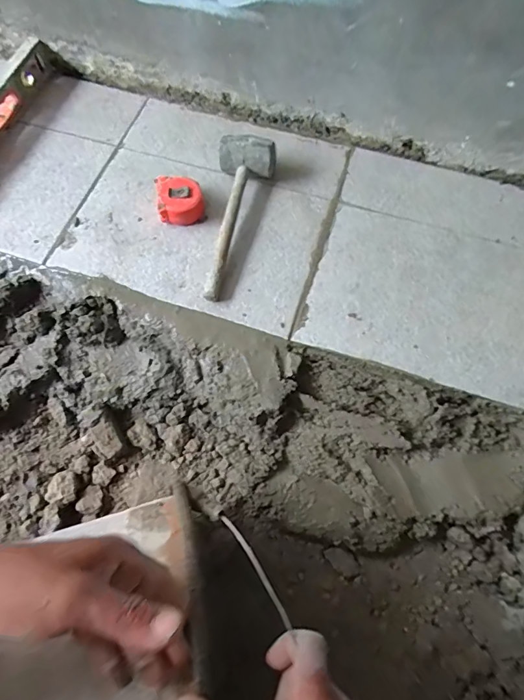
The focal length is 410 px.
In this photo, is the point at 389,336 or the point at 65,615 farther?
the point at 389,336

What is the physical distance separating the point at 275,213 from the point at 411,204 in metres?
0.235

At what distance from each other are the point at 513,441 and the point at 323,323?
1.031ft

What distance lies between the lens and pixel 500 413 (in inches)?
22.87

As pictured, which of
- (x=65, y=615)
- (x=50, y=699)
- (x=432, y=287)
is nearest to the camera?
(x=65, y=615)

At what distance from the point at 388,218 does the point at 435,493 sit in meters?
0.438

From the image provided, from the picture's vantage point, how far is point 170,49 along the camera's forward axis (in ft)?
2.380

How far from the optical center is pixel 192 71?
74.0 cm

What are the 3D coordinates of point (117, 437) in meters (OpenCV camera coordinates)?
(-0.210, 0.127, 0.601)

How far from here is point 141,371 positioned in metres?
0.614

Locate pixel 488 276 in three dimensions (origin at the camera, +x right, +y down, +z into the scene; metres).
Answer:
(0.356, -0.116, 0.647)

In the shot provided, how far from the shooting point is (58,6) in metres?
0.733

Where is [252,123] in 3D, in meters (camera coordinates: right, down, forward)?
(-0.018, -0.431, 0.782)

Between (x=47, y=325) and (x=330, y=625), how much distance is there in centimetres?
58.7

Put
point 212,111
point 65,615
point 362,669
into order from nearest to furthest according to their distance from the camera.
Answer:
point 65,615, point 362,669, point 212,111

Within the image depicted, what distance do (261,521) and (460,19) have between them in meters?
0.730

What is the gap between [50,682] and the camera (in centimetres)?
30.4

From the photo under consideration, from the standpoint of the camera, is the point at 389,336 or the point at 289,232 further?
the point at 289,232

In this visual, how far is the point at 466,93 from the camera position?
62.5cm

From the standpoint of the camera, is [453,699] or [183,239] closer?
[453,699]

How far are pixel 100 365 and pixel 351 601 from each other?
47.9 cm

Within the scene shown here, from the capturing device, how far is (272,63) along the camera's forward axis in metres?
0.676

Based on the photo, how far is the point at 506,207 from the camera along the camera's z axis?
69.4 centimetres
